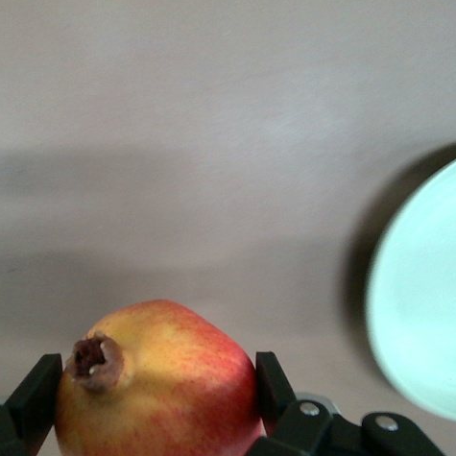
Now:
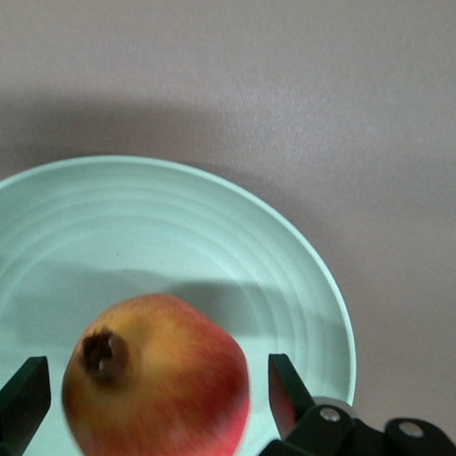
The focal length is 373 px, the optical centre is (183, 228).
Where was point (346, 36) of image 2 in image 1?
out of view
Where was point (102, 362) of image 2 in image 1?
moved
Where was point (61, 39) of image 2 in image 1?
[448, 70]
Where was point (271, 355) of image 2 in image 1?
on the gripper
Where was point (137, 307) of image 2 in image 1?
moved
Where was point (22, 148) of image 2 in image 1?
[419, 144]
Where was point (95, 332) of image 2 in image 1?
moved
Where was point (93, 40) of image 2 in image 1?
out of view
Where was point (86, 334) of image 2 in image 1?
moved
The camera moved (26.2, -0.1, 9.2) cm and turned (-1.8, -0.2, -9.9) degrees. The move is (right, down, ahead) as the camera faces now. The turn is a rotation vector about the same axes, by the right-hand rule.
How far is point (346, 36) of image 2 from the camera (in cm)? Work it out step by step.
Same point in image 1: out of view, so can't triangulate
Depth by eye: about 16.7 cm
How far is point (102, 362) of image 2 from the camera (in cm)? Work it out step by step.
Same point in image 1: it moved, so can't triangulate
Depth by eye: about 13.5 cm
